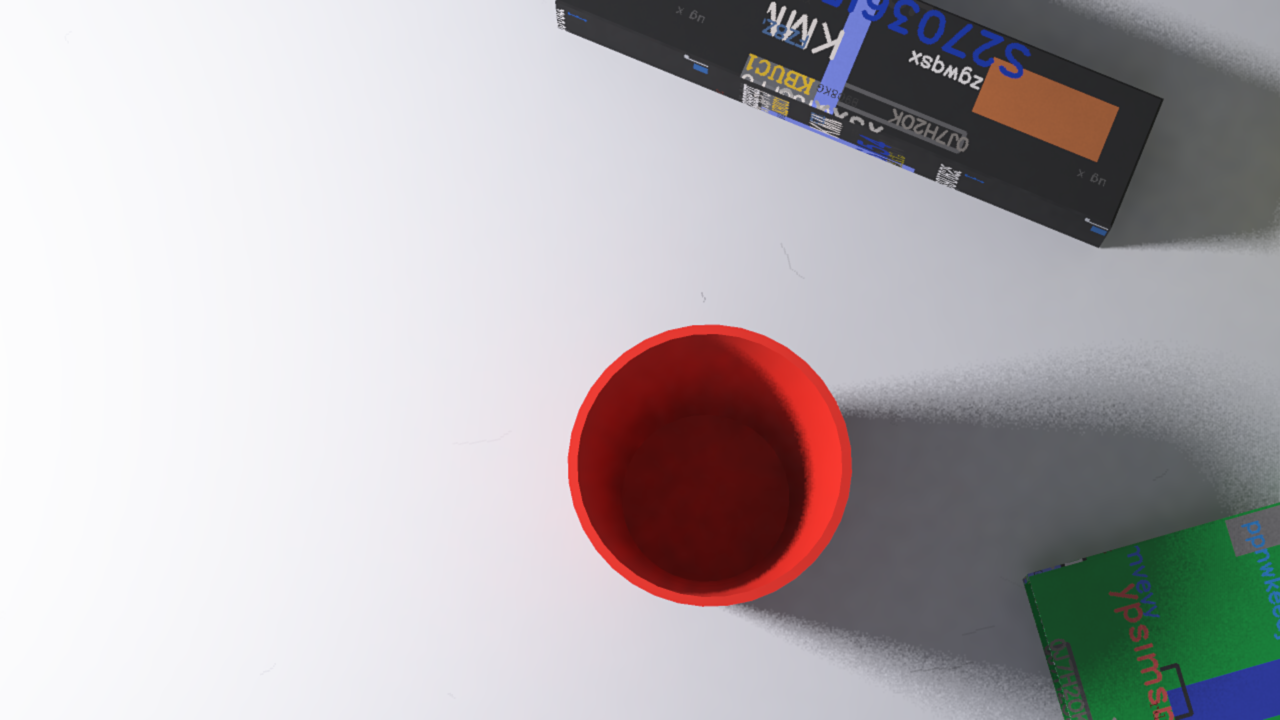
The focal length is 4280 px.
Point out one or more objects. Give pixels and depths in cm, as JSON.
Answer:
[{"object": "cup", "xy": [709, 465], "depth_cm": 141.0}]

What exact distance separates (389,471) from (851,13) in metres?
0.214

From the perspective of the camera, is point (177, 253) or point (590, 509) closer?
point (590, 509)

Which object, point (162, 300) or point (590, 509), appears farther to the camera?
point (162, 300)

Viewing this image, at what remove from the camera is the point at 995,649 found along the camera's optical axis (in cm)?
140.5

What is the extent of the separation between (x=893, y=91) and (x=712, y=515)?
0.151m

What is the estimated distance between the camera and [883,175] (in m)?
1.427

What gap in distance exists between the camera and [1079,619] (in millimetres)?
1385

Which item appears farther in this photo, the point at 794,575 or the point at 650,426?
the point at 650,426

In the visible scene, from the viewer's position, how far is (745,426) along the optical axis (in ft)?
4.631

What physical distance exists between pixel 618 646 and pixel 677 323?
4.29 inches

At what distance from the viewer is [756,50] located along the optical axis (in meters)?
1.391

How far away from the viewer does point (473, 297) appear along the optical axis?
1.422m

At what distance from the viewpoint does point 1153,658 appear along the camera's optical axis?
1.384 metres

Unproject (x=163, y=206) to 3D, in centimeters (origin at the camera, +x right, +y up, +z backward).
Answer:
(-15.9, 5.1, -142.6)

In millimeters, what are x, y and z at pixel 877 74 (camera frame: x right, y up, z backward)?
(77, 93, -1390)

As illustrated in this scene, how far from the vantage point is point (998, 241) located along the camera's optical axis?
1.424 metres

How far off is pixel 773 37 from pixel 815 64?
1.6 centimetres
